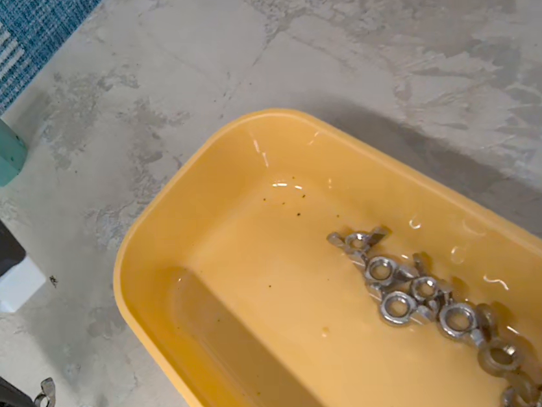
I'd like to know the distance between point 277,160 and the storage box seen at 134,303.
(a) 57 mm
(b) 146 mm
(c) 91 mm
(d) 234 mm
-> b
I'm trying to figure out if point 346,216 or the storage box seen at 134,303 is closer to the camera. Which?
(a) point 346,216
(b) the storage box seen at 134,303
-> b
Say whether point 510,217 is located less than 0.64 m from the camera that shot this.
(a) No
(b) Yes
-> b
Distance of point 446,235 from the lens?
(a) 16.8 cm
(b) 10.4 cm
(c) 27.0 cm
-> c
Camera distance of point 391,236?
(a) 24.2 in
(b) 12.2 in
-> b
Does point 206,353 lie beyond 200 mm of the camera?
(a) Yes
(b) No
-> a
